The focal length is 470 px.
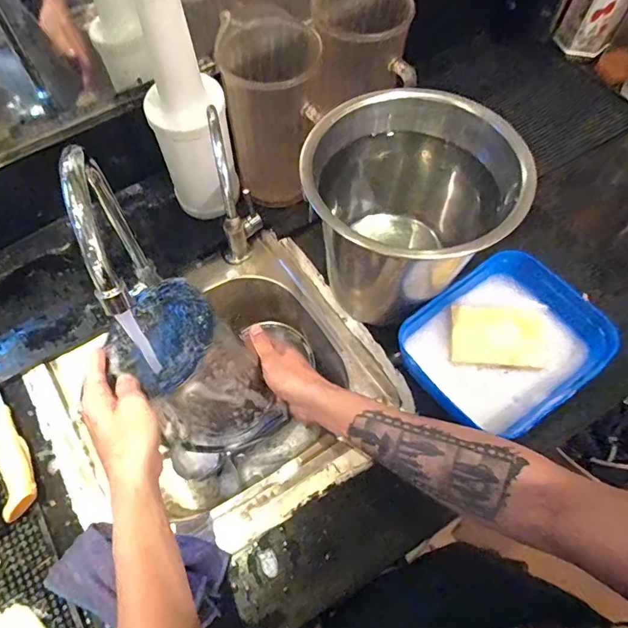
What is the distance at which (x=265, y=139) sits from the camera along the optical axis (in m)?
0.609

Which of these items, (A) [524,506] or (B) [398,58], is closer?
(A) [524,506]

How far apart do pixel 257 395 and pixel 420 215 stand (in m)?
0.299

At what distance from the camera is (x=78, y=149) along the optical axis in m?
0.384

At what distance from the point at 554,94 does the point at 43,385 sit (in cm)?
96.7

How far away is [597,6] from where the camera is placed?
85.3 cm

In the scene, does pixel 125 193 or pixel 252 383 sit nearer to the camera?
pixel 252 383

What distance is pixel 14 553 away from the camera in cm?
47.4

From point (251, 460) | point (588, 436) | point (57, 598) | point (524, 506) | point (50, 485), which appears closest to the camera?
point (524, 506)

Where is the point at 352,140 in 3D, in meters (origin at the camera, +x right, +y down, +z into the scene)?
(0.038, -0.178, 0.502)

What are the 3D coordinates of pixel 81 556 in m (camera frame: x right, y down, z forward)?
(-0.236, 0.246, 0.449)

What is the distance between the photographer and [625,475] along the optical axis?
122.1cm

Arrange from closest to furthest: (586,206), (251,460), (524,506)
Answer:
(524,506) → (251,460) → (586,206)

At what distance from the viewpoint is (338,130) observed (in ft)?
1.637

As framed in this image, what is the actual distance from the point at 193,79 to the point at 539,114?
0.689 m

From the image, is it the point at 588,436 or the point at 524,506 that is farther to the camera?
the point at 588,436

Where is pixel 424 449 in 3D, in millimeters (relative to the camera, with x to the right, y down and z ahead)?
(102, 129, 450)

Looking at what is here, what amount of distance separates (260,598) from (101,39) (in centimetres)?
71.1

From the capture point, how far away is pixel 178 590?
1.151 ft

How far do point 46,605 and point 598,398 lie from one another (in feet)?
4.250

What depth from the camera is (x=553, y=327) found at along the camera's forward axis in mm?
595

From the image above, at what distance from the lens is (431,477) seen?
0.452 meters

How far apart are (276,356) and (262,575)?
0.764 feet
